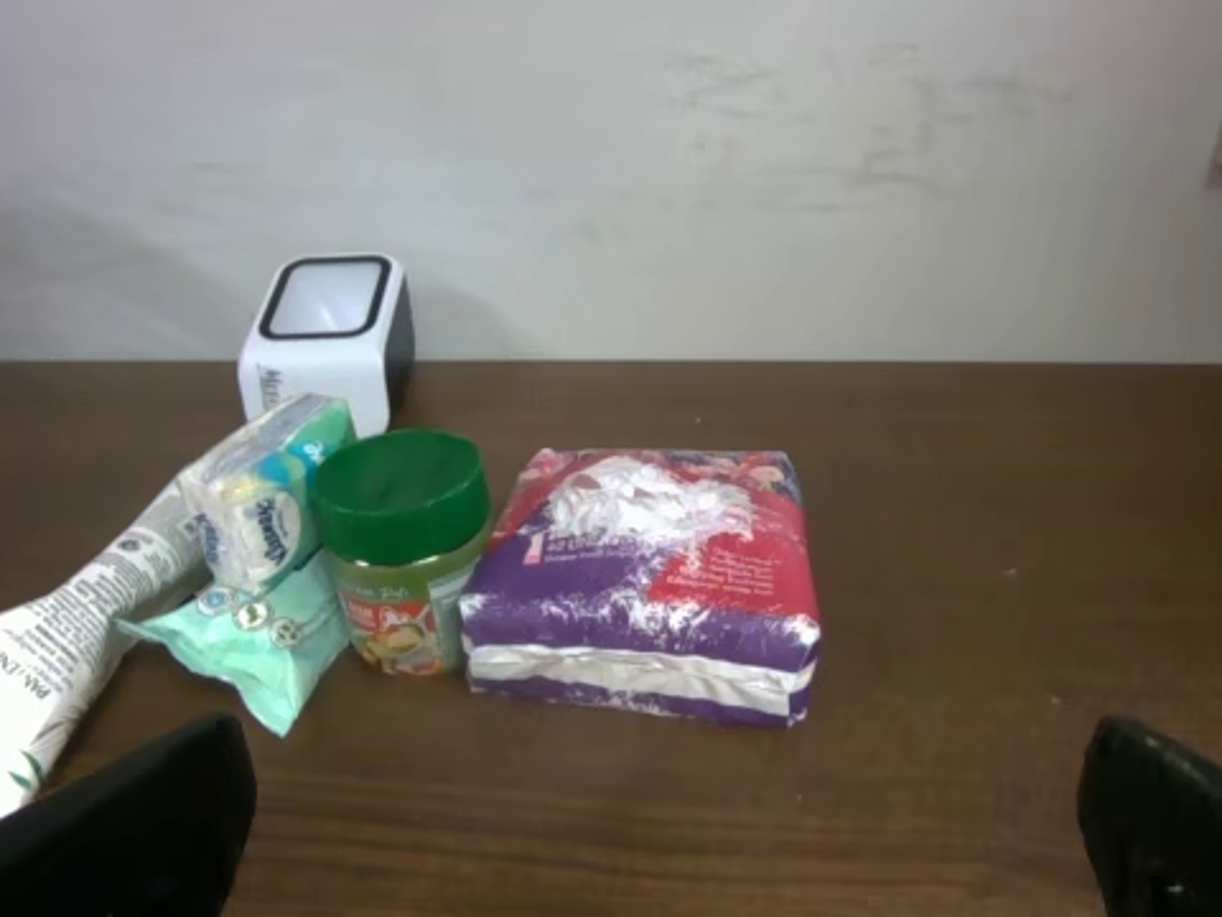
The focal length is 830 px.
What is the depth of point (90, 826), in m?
0.07
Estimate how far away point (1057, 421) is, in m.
0.54
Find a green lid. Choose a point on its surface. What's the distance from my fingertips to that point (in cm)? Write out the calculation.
Where the fingertips would meet: pixel (655, 759), depth ≈ 9.5 cm
Green lid: pixel (400, 487), depth ≈ 31.4 cm
Ahead = object depth - fingertip depth = 31.4 - 9.5 = 21.9 cm
Right of the fingertips ≈ -9.7 cm
Down from the fingertips ≈ -2.3 cm
Total distance = √(ahead² + right² + down²) = √(21.9² + (-9.7)² + (-2.3)²) = 24.1 cm
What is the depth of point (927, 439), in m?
0.52
